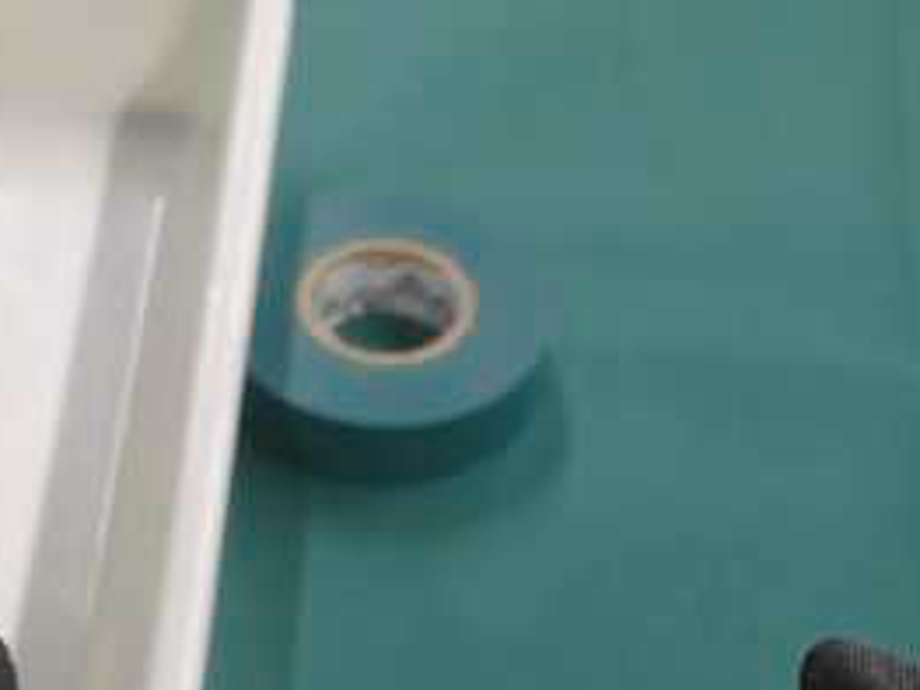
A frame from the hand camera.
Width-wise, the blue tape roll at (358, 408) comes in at 5.8 cm.
